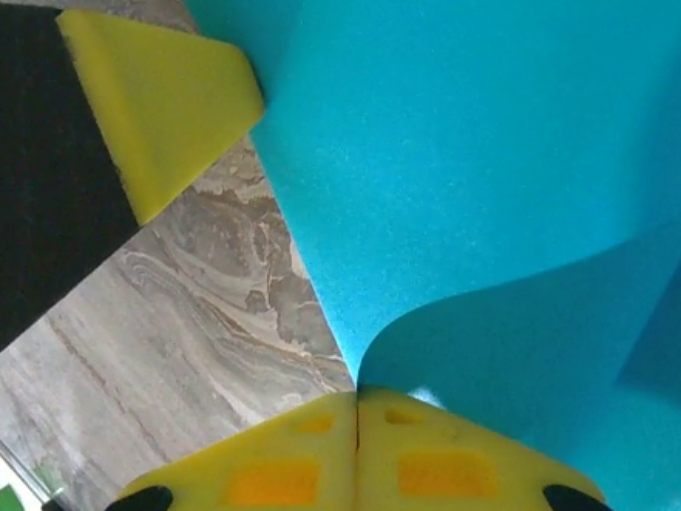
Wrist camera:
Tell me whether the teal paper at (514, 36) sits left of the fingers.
nope
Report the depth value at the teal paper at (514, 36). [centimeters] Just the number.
8.2
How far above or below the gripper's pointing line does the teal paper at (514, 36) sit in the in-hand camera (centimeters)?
up 5.6
